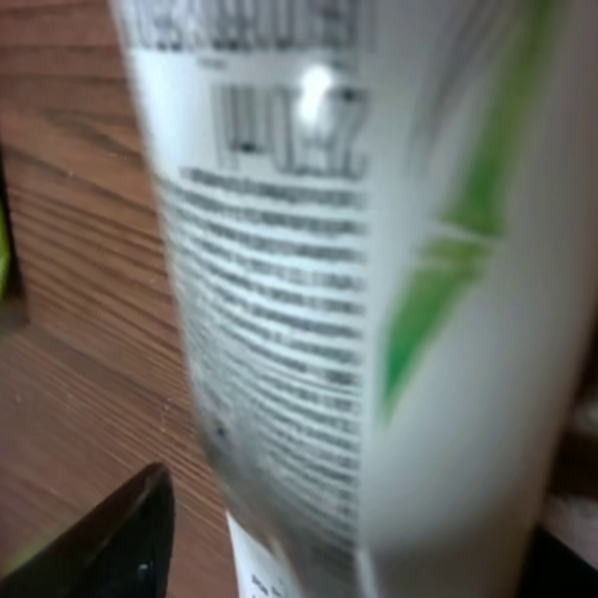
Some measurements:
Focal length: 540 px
Input: To get the tool pointing straight at the tube, which way do I go and by how much (cm)? No need to be exact. Say it as you would aloud.
Output: right by one centimetre / up by six centimetres
